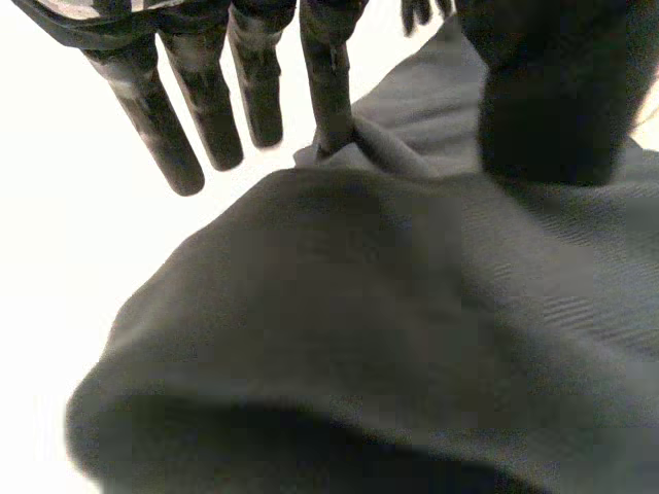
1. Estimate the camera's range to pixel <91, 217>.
49.9 centimeters.
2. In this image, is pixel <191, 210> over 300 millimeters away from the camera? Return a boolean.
true
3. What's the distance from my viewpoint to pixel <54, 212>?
Approximately 53.0 centimeters.
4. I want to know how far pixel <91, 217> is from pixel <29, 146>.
It comes to 15.8 centimeters.
